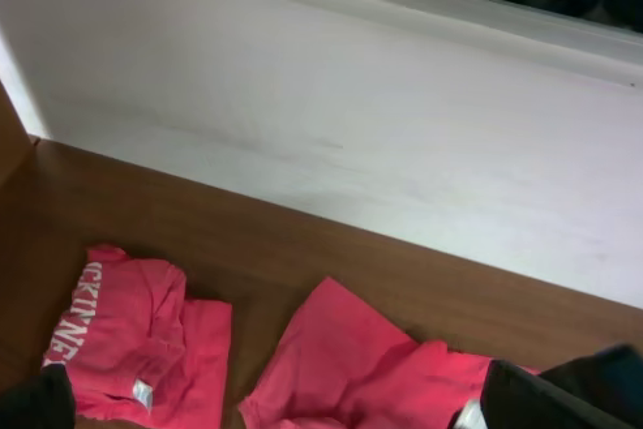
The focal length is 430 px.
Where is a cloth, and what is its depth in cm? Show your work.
Position in the image: (140, 339)
Opposite edges: (58, 324), (226, 354)
Apparent size = sqrt((226 - 58)^2 + (354 - 324)^2) = 171 px
Actual size ≈ 21.9 cm
Distance = focal length * actual size / apparent size = 430 * 21.9 / 171 = 55.1 cm
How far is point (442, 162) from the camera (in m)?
0.592
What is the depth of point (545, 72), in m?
0.458
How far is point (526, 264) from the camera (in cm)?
71.5
